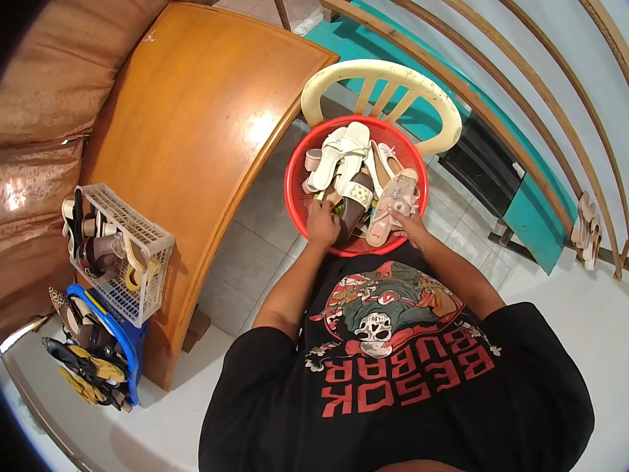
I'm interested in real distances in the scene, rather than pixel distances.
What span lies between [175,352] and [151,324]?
0.148m

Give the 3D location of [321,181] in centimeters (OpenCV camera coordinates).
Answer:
(2.0, -16.9, 73.5)

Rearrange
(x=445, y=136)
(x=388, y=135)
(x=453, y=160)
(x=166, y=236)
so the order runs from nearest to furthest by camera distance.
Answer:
(x=445, y=136), (x=166, y=236), (x=453, y=160), (x=388, y=135)

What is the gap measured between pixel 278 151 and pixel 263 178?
0.176m

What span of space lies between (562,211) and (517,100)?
0.431 meters

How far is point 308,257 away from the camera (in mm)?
563

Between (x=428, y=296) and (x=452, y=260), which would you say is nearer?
(x=428, y=296)

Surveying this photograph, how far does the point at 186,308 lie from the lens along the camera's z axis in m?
0.728

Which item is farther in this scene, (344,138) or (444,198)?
(444,198)

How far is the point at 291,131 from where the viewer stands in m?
1.262

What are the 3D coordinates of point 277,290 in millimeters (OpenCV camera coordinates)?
(-74, 106, 469)

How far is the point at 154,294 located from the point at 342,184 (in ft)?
2.438

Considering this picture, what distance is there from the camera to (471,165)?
737 millimetres

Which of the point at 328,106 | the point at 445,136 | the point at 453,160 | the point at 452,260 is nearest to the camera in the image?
the point at 452,260

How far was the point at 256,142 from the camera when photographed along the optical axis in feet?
1.938

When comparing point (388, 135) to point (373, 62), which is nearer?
point (373, 62)

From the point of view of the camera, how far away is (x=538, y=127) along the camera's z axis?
1.532ft

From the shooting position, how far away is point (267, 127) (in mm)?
581

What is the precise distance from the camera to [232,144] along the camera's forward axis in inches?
23.28

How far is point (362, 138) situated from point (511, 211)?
0.679 m

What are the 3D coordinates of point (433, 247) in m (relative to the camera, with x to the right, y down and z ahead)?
(0.276, 0.027, 0.515)

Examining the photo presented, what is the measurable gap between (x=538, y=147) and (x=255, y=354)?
3.794ft

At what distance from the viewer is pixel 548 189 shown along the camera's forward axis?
503 mm
